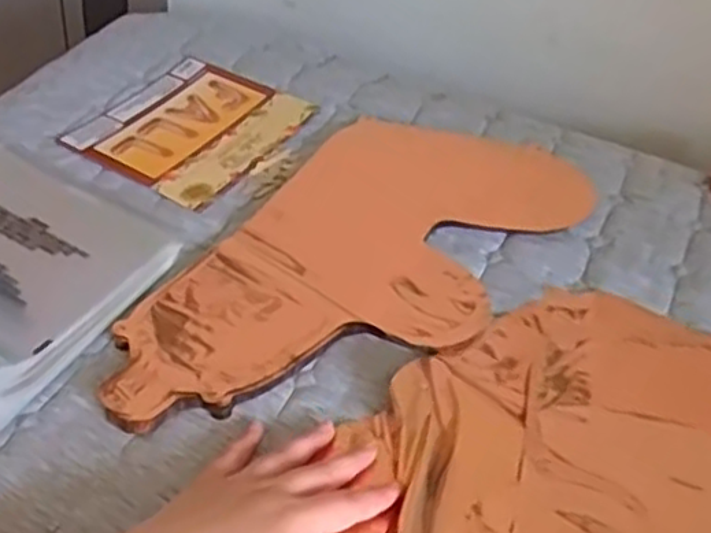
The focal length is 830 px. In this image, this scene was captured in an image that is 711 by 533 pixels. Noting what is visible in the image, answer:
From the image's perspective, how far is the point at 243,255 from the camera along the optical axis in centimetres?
64.3

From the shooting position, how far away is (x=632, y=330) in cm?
62.7

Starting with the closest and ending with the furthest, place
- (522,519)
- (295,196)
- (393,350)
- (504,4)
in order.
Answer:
(522,519)
(393,350)
(295,196)
(504,4)

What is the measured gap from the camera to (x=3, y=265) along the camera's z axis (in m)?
0.590

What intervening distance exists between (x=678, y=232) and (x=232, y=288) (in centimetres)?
36.7

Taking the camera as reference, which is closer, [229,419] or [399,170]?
[229,419]

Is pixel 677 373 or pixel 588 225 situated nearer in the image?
pixel 677 373

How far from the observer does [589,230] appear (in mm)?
715

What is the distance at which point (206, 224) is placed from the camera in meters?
0.666

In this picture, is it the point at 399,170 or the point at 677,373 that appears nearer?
the point at 677,373

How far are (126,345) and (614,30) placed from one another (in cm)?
63.6

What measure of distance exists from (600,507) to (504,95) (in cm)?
55.8

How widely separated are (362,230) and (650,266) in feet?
0.732

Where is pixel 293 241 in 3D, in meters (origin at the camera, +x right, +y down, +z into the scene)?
(-0.051, -0.019, 0.664)

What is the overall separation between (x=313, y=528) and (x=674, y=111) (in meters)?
0.665

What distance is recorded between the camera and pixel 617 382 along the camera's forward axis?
0.590 metres

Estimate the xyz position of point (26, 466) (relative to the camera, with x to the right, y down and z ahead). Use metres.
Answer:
(-0.199, 0.121, 0.478)

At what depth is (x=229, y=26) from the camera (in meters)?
0.918

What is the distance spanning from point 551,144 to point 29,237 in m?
0.476

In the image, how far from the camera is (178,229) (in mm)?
652

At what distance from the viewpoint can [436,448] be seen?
0.522 metres

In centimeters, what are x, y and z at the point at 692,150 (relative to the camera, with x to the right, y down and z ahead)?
(34.2, -11.9, 93.0)

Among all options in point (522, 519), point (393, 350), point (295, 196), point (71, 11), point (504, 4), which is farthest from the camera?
point (71, 11)
